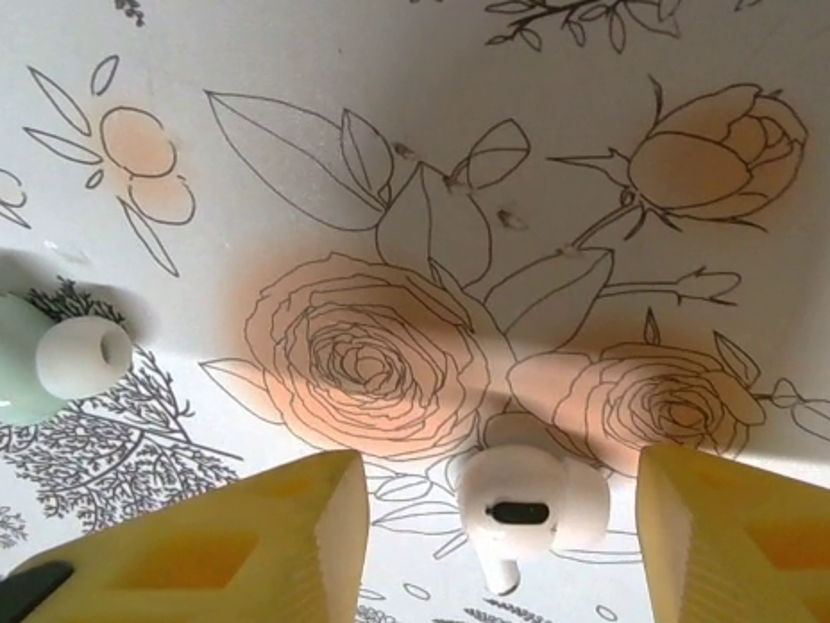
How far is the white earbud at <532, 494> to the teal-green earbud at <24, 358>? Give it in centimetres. I get 7.5 centimetres.
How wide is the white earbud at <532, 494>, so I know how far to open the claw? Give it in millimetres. Around 15 millimetres, I'd say.
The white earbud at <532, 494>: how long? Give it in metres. Around 0.022 metres long.
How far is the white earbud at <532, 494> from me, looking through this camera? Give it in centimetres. Roughly 9.4 centimetres from the viewpoint.
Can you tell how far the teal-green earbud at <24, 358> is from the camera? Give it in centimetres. 10.0 centimetres from the camera.
